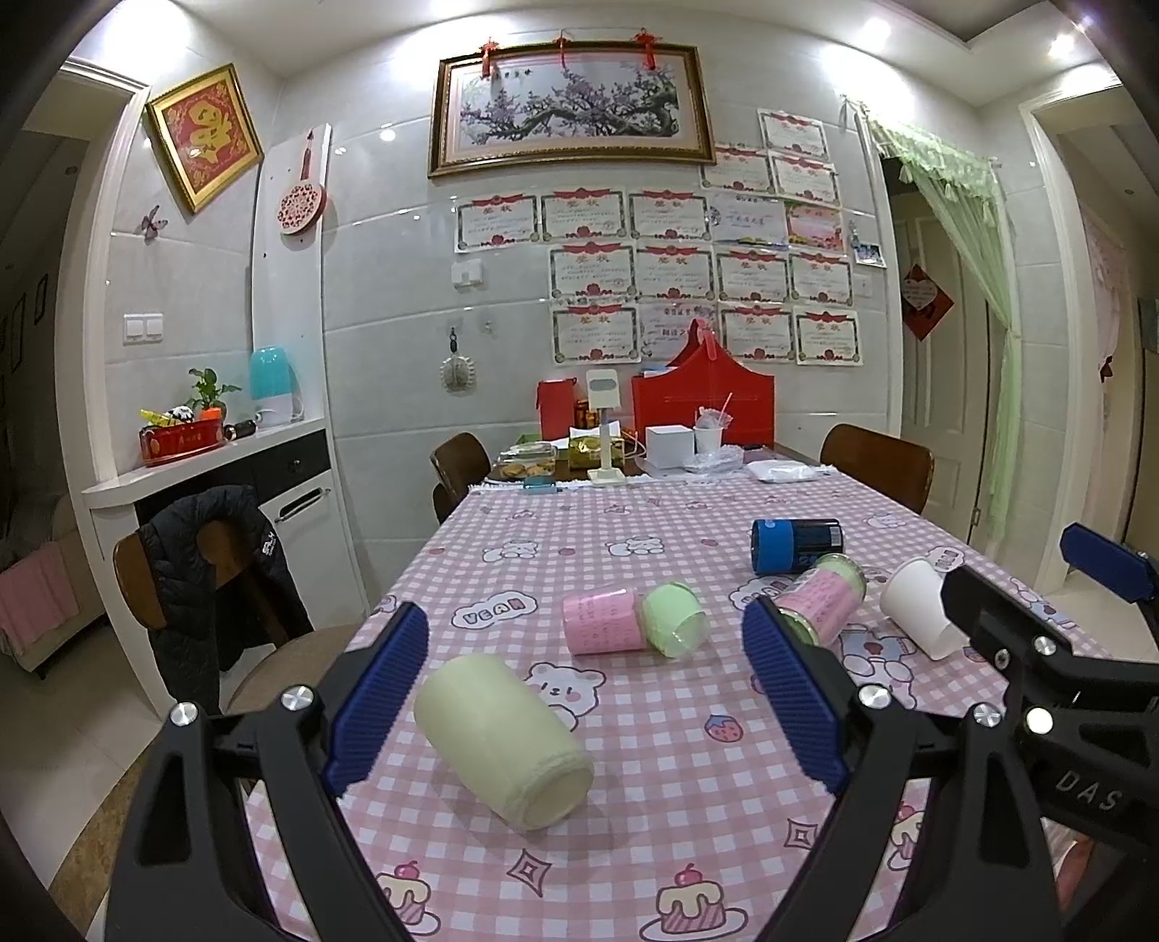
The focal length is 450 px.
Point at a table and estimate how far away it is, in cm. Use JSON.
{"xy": [653, 856], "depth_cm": 18.7}
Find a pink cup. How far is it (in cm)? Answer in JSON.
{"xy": [600, 622], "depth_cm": 36.7}
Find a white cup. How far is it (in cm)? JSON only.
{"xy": [917, 606], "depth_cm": 31.7}
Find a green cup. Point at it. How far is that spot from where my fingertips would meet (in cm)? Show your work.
Where the fingertips would meet: pixel (582, 601), depth ≈ 13.1 cm
Green cup: pixel (674, 619), depth ≈ 35.8 cm
Ahead = object depth - fingertip depth = 35.8 - 13.1 = 22.7 cm
Right of the fingertips ≈ 7.7 cm
Down from the fingertips ≈ 7.8 cm
Straight-line distance = sqrt(ahead^2 + right^2 + down^2) = sqrt(22.7^2 + 7.7^2 + 7.8^2) = 25.2 cm
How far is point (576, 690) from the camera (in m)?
0.342
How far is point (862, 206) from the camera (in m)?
1.201
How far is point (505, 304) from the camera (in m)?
1.339
